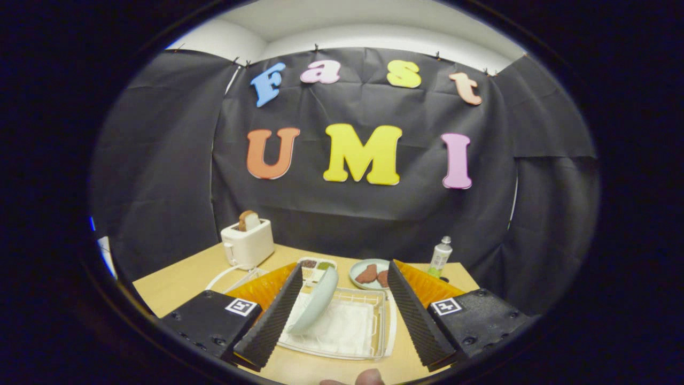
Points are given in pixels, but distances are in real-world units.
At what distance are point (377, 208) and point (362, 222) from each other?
0.100m

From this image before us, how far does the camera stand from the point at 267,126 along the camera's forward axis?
2.494 feet

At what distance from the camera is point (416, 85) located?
0.667 metres

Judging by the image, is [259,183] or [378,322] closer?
[378,322]

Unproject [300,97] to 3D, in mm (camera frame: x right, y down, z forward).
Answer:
(-242, -585, 724)

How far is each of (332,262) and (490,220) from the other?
855 mm

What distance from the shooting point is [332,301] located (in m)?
0.387

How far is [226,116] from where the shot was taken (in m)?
0.715

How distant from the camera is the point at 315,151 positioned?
2.534ft

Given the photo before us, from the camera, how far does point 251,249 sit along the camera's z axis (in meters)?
0.506

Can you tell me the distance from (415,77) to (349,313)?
119.1 centimetres

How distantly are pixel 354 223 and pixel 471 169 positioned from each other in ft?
2.188

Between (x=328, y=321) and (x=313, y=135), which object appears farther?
(x=313, y=135)

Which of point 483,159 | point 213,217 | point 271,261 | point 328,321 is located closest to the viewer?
point 328,321

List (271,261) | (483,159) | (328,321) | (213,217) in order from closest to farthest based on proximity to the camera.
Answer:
(328,321) < (271,261) < (483,159) < (213,217)

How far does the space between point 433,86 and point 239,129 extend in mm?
1115

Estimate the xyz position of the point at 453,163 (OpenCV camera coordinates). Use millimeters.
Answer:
(513, -182, 696)

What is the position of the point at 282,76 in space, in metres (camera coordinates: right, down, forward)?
(-0.370, -0.796, 0.696)

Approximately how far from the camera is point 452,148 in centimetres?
68.8

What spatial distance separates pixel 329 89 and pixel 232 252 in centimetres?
92.2

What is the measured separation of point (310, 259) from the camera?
25.70 inches

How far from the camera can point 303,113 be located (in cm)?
74.2

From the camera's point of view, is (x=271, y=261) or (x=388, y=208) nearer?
(x=271, y=261)
